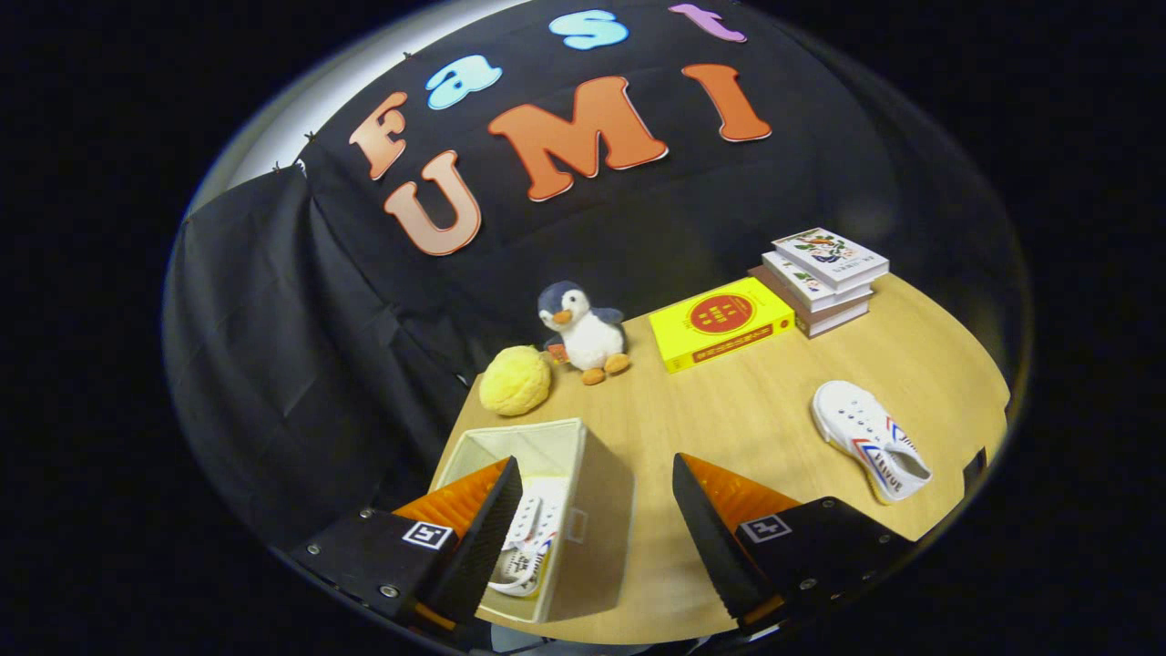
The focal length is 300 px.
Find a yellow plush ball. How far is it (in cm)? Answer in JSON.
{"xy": [516, 380], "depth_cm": 56.1}
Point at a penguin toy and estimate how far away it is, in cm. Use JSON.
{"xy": [583, 333], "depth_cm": 57.0}
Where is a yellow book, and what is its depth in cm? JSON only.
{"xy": [719, 323], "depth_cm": 53.1}
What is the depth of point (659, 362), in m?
0.57
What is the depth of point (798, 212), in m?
0.59
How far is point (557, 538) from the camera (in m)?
0.19
